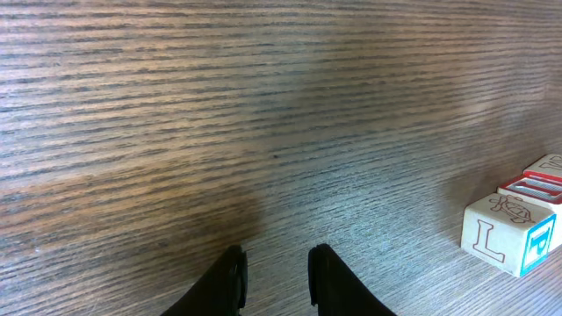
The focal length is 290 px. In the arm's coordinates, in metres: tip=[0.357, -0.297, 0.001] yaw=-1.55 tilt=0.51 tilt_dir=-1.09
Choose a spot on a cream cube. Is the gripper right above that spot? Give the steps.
Cream cube: pixel (507, 225)
Where the gripper would land: (264, 242)
Gap right in the picture ≈ 0.127 m
Gap up in the picture ≈ -0.011 m (measured parallel to the ground, though from here the point appears above the landing spot)
Picture right, in the arm's axes = (cos(yaw), sin(yaw)) = (cos(-1.55), sin(-1.55)) = (0.021, -1.000)
Picture up, in the arm's axes = (-sin(yaw), cos(yaw)) = (1.000, 0.021)
Move = gap right × picture right + gap up × picture up = 0.127 × (0.021, -1.000) + (-0.011) × (1.000, 0.021) = (-0.008, -0.127) m
New position = tip + move = (0.357, -0.297) + (-0.008, -0.127) = (0.349, -0.424) m
Length of the move = √((-0.008)² + (-0.127)²) = 0.127 m
Lined up (within 0.02 m)? 0.127 ≥ 0.02, so no
